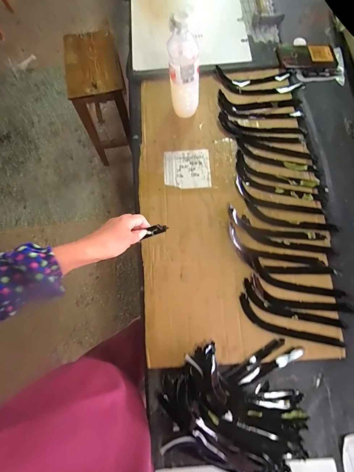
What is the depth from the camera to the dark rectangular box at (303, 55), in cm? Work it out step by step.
Edge pixels: (277, 56), (335, 56)
Real size across the line of sight ~ 15.5 cm
Size in the image = 335 - 277 = 58 px
Focal length ~ 260 px
Depth = focal length * real size / size in the image = 260 * 15.5 / 58 = 69.5 cm
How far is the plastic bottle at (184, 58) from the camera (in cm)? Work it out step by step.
Edge pixels: (183, 11), (182, 118)
Real size across the line of sight ~ 23.3 cm
Size in the image = sqrt((183 - 182)**2 + (118 - 11)**2) = 107 px
Depth = focal length * real size / size in the image = 260 * 23.3 / 107 = 56.6 cm
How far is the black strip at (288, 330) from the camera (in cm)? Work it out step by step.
Edge pixels: (239, 296), (344, 347)
Real size across the line of sight ~ 23.1 cm
Size in the image = sqrt((344 - 239)**2 + (347 - 296)**2) = 117 px
Depth = focal length * real size / size in the image = 260 * 23.1 / 117 = 51.3 cm
